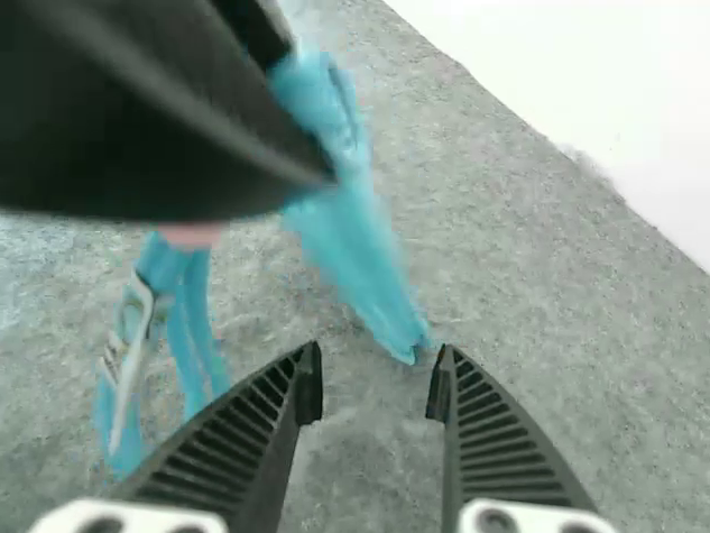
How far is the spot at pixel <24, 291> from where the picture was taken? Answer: The spot at pixel <24, 291> sits about 10.2 inches away.
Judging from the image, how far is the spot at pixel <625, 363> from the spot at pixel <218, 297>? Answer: About 9.7 inches.
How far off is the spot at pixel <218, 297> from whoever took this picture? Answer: 11.0 inches or so.
